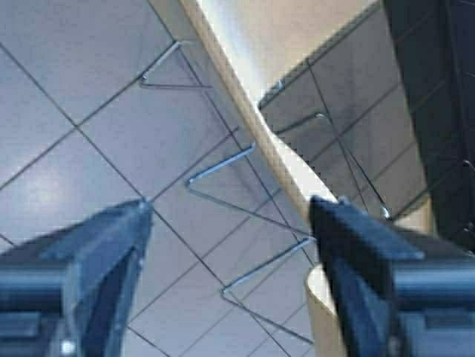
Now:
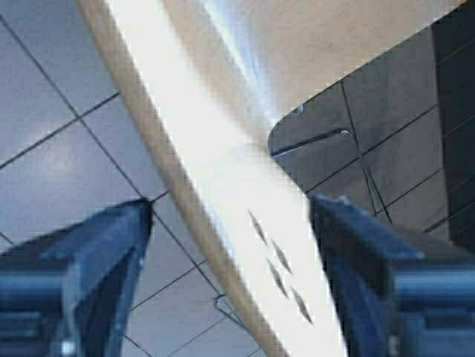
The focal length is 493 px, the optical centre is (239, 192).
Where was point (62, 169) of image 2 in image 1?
[66, 177]
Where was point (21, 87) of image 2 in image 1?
[21, 104]
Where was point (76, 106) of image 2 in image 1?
[72, 116]
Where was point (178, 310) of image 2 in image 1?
[188, 305]
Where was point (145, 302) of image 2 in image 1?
[155, 300]
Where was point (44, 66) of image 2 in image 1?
[40, 82]
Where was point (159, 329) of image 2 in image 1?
[172, 326]
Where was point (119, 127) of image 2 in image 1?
[114, 132]
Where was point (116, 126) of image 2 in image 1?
[111, 131]
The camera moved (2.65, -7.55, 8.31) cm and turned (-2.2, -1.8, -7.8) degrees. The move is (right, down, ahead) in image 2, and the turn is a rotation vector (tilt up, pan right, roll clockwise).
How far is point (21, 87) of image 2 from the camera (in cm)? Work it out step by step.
Same point in image 1: (21, 104)
Lens distortion: small
Corrected for the turn = (21, 104) rotated by (2.2, 1.8, 7.8) degrees = (53, 58)
Disparity in x = 53 - 21 = 32 px
Pixels from centre = 53 - 239 = -186 px
Depth = (focal length × move right - pixels from centre × move ahead) / disparity = (493 × 2.65 - (-186) × 8.31) / 32 = (1306.45 - (-1545.66)) / 32 = 2852.11 / 32 = 89.1 cm
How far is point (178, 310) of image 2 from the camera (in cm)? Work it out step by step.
Same point in image 1: (188, 305)
Lens distortion: small
Corrected for the turn = (188, 305) rotated by (2.2, 1.8, 7.8) degrees = (190, 278)
Disparity in y = 278 - 310 = -32 px
Pixels from centre = 278 - 192 = 86 px
Depth = (focal length × move down - pixels from centre × move ahead) / disparity = (493 × (-7.55) - 86 × 8.31) / (-32) = (-3722.15 - 714.66) / (-32) = -4436.81 / (-32) = 138.7 cm
